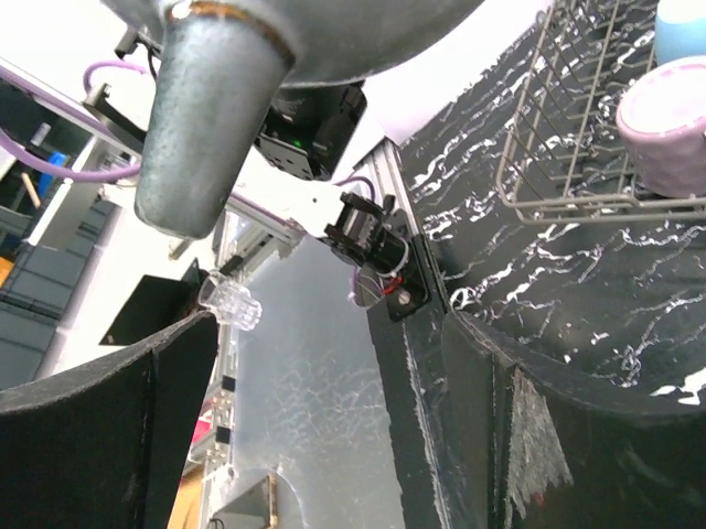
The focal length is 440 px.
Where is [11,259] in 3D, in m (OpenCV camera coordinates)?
(-1.784, -0.047, 2.236)

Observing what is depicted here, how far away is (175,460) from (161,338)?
0.033m

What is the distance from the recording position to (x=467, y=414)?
123mm

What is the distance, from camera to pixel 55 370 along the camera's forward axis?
198.0cm

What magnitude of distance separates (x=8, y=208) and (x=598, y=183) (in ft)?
10.679

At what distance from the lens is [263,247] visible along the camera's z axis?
1.082 m

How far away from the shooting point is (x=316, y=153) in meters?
0.291

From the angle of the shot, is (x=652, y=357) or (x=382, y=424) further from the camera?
(x=382, y=424)

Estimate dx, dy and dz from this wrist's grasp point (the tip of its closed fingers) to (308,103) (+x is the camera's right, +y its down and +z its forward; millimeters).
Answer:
(-18, -113, 102)

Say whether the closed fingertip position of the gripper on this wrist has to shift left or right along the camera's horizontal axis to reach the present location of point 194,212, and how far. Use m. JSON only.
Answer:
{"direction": "left", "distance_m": 0.021}

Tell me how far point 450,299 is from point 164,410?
0.481 m

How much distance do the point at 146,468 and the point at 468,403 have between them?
8.4 centimetres

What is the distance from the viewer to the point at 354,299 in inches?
27.84

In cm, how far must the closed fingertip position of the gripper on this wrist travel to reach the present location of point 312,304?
65.4

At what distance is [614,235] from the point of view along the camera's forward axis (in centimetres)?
43.1

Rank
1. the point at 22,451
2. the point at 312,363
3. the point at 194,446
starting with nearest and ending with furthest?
the point at 22,451 → the point at 312,363 → the point at 194,446

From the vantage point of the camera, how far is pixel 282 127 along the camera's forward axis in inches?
11.27

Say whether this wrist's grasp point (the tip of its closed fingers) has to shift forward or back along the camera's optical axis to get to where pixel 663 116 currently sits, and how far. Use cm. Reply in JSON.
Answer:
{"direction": "forward", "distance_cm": 19.4}

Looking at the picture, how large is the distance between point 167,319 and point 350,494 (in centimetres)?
118.3

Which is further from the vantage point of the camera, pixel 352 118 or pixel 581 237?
pixel 581 237

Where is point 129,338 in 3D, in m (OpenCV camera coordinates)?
(-0.748, 0.235, 1.438)

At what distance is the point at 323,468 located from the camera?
592mm

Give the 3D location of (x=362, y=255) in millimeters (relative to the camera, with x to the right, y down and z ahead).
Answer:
(11, -18, 578)

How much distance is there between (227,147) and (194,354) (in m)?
0.077

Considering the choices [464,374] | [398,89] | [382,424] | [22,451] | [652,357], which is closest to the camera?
[22,451]

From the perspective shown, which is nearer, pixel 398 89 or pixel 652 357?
pixel 652 357

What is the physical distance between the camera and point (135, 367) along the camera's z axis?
9.0cm
